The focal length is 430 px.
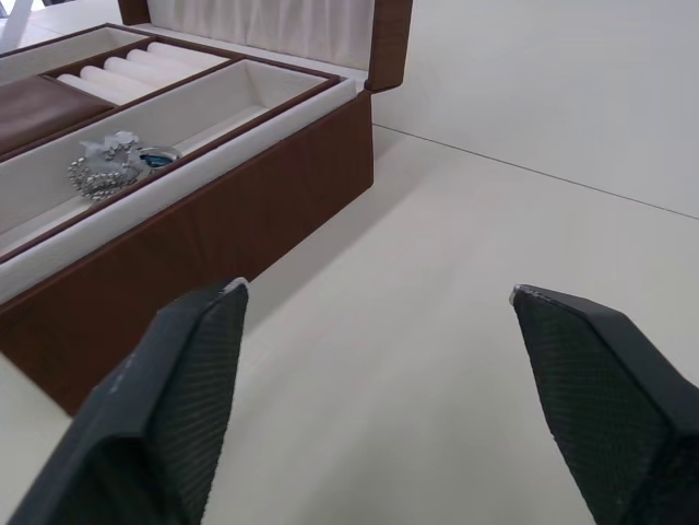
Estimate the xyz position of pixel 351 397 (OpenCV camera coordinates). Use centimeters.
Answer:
(0.1, 4.5, 14.1)

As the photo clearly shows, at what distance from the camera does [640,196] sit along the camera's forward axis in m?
0.207

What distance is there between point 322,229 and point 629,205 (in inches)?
5.89

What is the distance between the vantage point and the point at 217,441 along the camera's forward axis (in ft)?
0.260

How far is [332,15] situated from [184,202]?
14.0cm

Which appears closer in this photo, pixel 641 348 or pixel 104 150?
pixel 641 348

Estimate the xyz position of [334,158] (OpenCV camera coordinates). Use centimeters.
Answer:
(-0.5, -4.8, 19.5)

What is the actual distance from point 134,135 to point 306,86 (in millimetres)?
81

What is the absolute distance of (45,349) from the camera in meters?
0.123

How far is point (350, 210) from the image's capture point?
21.8 cm

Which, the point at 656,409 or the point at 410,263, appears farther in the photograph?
the point at 410,263

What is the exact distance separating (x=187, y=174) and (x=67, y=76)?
15.4 cm

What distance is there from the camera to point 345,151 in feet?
0.657

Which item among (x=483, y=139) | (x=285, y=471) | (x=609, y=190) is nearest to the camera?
(x=285, y=471)

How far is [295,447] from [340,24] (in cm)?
19.9

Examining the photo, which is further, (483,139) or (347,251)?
(483,139)

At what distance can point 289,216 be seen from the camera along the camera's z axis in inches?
7.35

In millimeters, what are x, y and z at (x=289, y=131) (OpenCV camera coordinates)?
(-23, -53, 171)

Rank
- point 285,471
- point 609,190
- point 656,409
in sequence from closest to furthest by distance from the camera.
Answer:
point 656,409, point 285,471, point 609,190

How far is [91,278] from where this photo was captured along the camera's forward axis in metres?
0.125

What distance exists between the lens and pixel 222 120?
21.6 centimetres

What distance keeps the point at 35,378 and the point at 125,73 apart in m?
0.175

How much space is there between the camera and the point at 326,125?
0.598 feet
